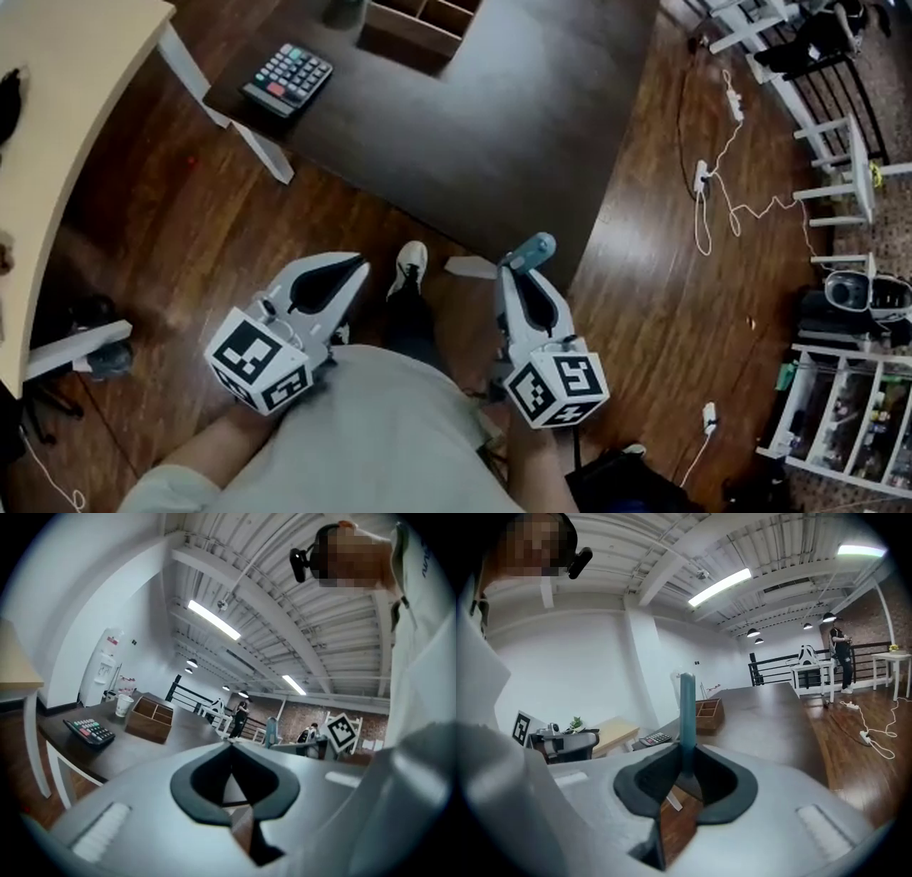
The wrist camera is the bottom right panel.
Between the surface at 602,714 and the dark table at 769,712, the one that comes first in depth is the dark table at 769,712.
Measured in 3D, the distance from the surface at 708,681 to the dark table at 769,712 is 2.99 m.
The surface at 674,716 has a depth from the camera of 2.12 m.
Taking the knife at 687,708 as the reference, the surface at 708,681 is farther away by 3.33 m.
Comparing the surface at 700,729 with the surface at 697,668, the object at greater depth is the surface at 697,668.
The surface at 740,693 sits 1.00 m from the camera.
A string stretched from the surface at 697,668 to the knife at 687,708 would measure 3.13 m.
